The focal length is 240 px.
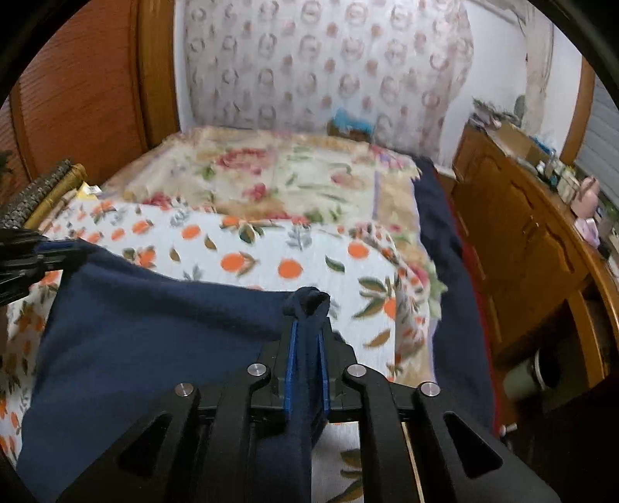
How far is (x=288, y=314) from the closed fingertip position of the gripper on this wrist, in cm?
1.6

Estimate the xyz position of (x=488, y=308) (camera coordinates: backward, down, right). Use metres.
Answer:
(-1.002, 0.231, 0.946)

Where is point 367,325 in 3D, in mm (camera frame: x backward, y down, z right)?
(-163, 43, 41)

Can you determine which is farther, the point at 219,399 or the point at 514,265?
the point at 514,265

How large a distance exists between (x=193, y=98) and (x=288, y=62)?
93.2 cm

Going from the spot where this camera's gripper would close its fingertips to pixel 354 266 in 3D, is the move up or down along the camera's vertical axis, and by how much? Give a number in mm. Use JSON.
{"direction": "up", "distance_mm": 35}

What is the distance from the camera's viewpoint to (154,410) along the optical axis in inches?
1.99

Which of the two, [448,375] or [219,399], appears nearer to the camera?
[219,399]

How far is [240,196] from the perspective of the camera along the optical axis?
706mm

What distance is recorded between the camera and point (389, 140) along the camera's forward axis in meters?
1.585

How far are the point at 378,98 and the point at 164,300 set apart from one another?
6.112ft

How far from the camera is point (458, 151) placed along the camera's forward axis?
1.501m

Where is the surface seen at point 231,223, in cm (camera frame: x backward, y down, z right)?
(-22.4, -4.1, -7.4)

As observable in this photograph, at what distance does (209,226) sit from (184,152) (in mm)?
999

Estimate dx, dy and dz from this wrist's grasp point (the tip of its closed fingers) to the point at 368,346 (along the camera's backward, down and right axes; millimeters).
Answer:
(-23, 18, 39)

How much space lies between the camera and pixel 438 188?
2.939 feet

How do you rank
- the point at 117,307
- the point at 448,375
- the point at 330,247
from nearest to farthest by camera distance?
the point at 117,307 < the point at 330,247 < the point at 448,375

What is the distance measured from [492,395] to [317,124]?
1.923 metres

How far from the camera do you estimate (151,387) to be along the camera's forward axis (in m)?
0.096

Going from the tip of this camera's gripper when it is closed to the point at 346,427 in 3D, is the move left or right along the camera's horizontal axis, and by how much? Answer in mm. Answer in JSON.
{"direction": "right", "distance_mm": 21}

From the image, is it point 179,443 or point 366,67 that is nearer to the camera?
point 179,443

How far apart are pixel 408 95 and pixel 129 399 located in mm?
1950

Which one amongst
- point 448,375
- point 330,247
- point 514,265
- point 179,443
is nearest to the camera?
point 179,443

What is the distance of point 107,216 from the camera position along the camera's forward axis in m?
0.227

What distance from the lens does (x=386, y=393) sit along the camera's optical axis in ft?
0.213

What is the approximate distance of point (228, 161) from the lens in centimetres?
88.9

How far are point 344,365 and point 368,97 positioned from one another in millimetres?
1878
